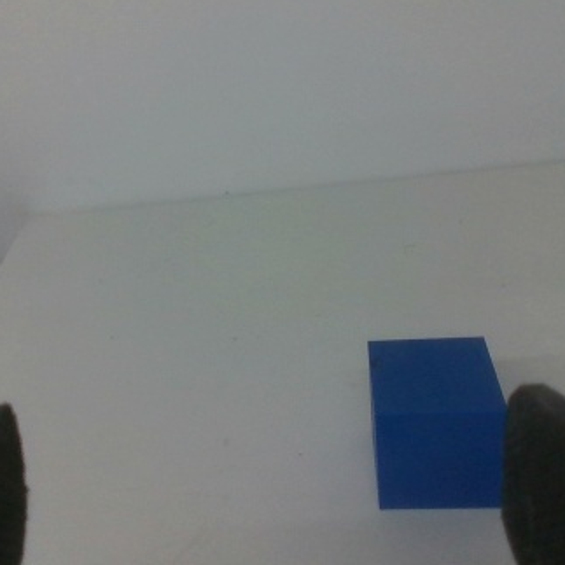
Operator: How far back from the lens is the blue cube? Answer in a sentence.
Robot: The blue cube sits 30 cm from the camera.
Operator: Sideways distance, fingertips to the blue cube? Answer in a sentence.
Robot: In the left-right direction, the blue cube is displaced from the claw by 7 cm right.
